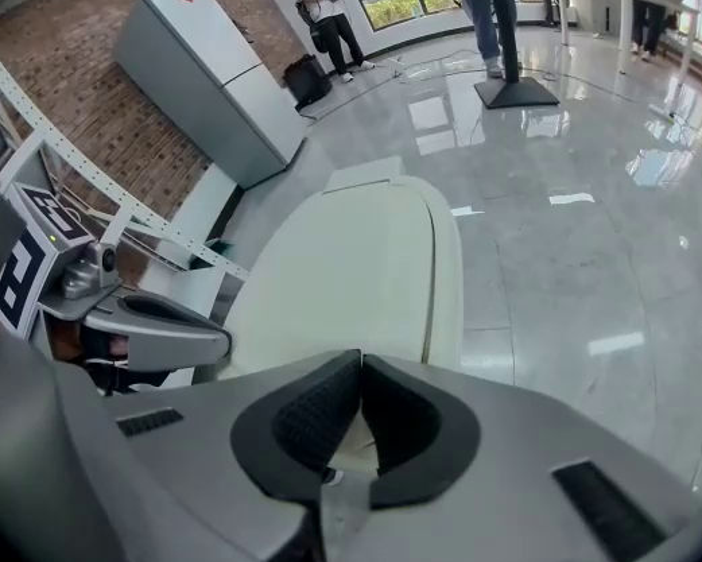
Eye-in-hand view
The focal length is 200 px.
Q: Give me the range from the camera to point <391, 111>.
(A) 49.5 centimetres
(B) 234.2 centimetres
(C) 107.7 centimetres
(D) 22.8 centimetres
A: (C) 107.7 centimetres
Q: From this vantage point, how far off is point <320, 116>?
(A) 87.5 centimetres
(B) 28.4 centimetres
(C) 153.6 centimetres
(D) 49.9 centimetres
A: (C) 153.6 centimetres
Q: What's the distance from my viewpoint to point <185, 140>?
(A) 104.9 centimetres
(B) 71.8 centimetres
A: (A) 104.9 centimetres
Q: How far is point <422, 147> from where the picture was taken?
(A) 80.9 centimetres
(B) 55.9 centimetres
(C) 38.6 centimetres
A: (A) 80.9 centimetres
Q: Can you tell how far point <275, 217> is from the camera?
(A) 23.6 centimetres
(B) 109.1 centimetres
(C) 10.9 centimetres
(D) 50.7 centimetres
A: (B) 109.1 centimetres
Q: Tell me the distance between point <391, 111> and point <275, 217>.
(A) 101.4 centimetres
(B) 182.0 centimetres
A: (A) 101.4 centimetres
